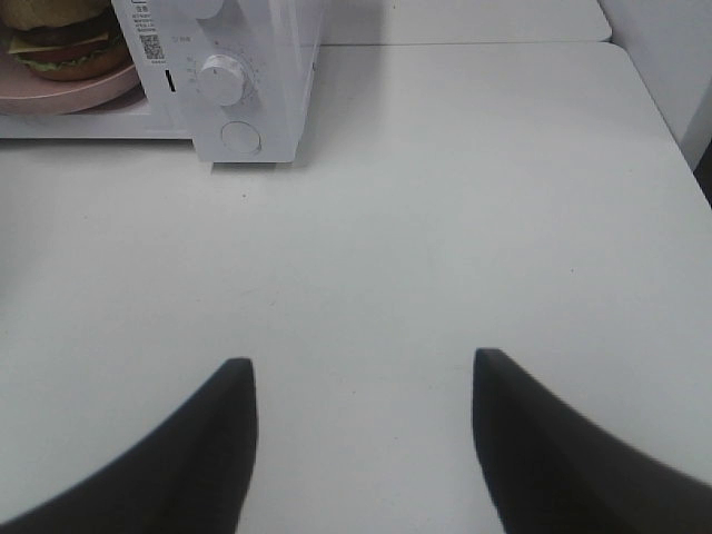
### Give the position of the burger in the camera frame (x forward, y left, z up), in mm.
(485, 251, 179)

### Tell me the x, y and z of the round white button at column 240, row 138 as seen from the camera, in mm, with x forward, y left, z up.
(495, 103, 96)

